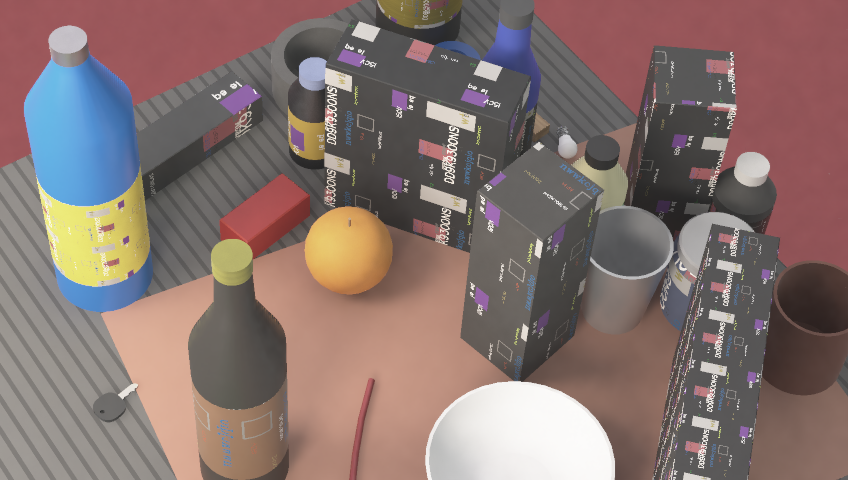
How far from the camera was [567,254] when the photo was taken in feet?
4.882

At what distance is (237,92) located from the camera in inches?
68.54

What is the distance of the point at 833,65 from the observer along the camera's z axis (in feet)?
9.322

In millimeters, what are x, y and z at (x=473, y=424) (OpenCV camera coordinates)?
(43, 160, 1546)

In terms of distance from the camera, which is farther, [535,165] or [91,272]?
[91,272]

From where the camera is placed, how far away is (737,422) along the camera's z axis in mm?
1347

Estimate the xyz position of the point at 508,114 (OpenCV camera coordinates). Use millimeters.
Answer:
(72, -107, 1528)

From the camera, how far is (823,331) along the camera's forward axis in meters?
1.642

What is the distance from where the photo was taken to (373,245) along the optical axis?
1601mm

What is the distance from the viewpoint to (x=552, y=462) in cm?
154.6

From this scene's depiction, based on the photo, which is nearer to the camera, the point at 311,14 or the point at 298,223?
the point at 298,223

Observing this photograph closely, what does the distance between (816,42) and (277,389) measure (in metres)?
1.703

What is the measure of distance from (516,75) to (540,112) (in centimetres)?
24.2

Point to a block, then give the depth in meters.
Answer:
(267,215), 1.657 meters

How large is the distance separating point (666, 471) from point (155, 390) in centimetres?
46.9

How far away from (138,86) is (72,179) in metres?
1.294

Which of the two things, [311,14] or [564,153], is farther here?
[311,14]

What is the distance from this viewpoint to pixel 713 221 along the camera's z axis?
1593mm
